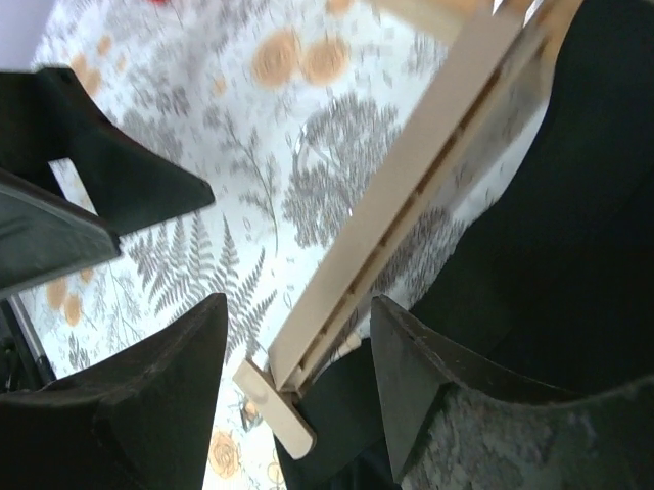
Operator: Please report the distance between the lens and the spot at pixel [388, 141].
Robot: Roughly 9.3 inches.
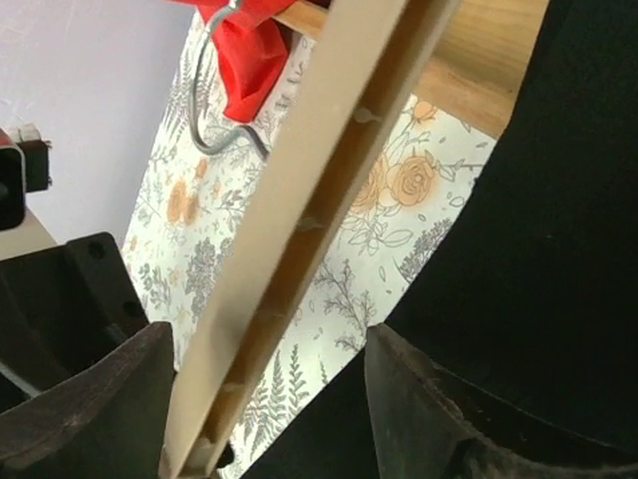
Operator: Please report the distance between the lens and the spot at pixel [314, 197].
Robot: Roughly 5.2 inches.
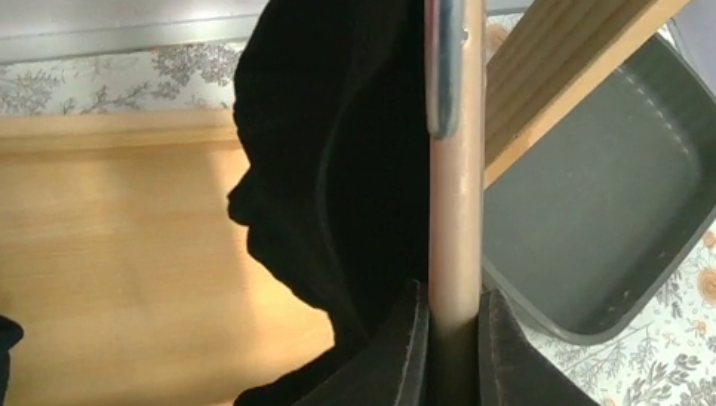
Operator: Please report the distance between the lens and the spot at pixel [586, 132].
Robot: Roughly 26.3 inches.
